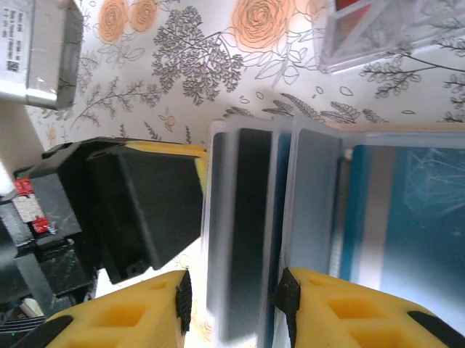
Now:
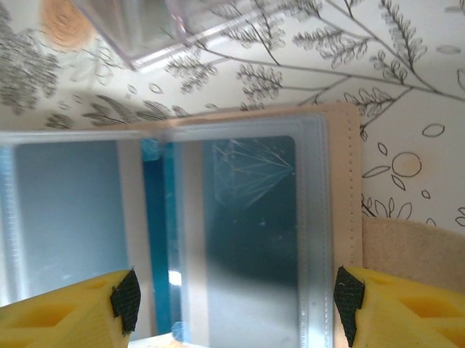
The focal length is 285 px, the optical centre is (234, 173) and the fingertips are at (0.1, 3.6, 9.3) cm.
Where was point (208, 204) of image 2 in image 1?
[394, 207]
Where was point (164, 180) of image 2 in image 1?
[350, 179]
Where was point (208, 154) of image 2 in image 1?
[401, 159]
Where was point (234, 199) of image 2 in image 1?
[426, 205]
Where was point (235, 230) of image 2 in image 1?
[423, 236]
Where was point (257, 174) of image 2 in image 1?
[458, 184]
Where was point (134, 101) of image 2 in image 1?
[319, 101]
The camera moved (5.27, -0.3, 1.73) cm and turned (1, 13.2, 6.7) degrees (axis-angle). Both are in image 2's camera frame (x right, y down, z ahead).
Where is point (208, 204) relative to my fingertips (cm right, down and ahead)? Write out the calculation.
Match in image 1: (394, 207)
Lens distortion: small
With the camera's turn undone = (394, 207) rotated by (-1, -13.2, -6.7) degrees = (319, 195)
Shift in x = 319 - 208 = 111 px
Pixels from centre = 319 - 234 = 85 px
Depth = (focal length * move right - pixels from centre * move ahead) / shift = (285 * 5.27 - 85 * 1.73) / 111 = (1501.95 - 147.05) / 111 = 1354.9 / 111 = 12.2 cm
Right of the camera = (x - centre x) * depth / focal length = (208 - 234) * 12.2 / 285 = -1.1 cm
Down from the camera = (y - centre y) * depth / focal length = (204 - 173) * 12.2 / 285 = 1.3 cm
Offset = (right, down, depth) - fingertips = (-1.1, 1.3, 12.2) - (0.1, 3.6, 9.3) = (-1.2, -2.3, 2.9) cm
Between the fingers? no
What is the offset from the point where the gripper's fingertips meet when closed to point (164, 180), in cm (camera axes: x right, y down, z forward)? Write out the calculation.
Match in image 1: (350, 179)
Lens distortion: small
With the camera's turn undone = (350, 179) rotated by (-1, -13.2, -6.7) degrees = (279, 174)
Shift in x = 279 - 164 = 115 px
Pixels from centre = 279 - 234 = 45 px
Depth = (focal length * move right - pixels from centre * move ahead) / shift = (285 * 5.27 - 45 * 1.73) / 115 = (1501.95 - 77.85) / 115 = 1424.1 / 115 = 12.4 cm
Right of the camera = (x - centre x) * depth / focal length = (164 - 234) * 12.4 / 285 = -3.0 cm
Down from the camera = (y - centre y) * depth / focal length = (180 - 173) * 12.4 / 285 = 0.3 cm
Offset = (right, down, depth) - fingertips = (-3.0, 0.3, 12.4) - (0.1, 3.6, 9.3) = (-3.1, -3.3, 3.1) cm
Between the fingers? no
